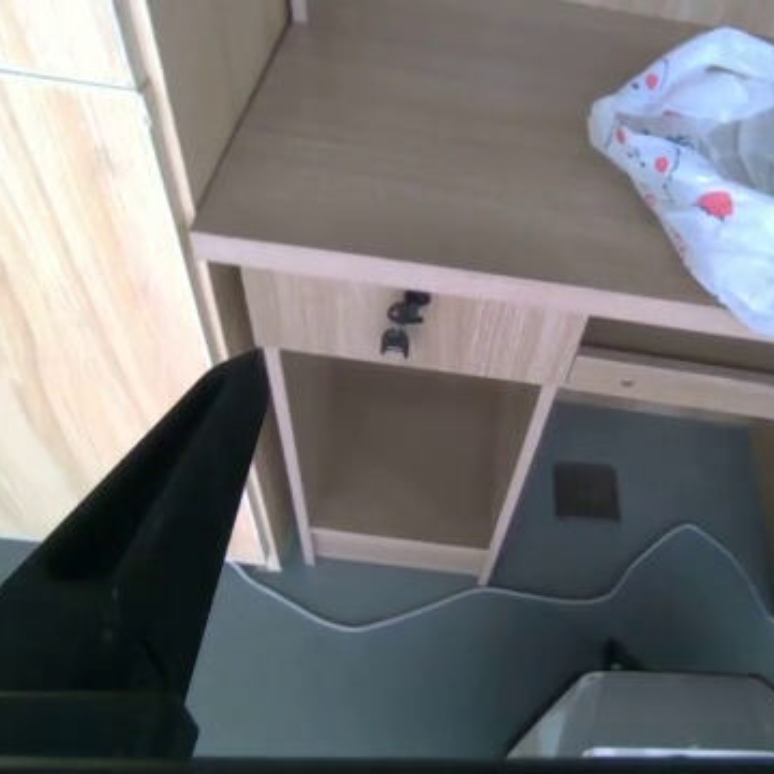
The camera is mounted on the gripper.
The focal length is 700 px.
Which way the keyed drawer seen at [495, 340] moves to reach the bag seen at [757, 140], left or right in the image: right.
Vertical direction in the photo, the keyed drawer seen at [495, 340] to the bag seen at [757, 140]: up.
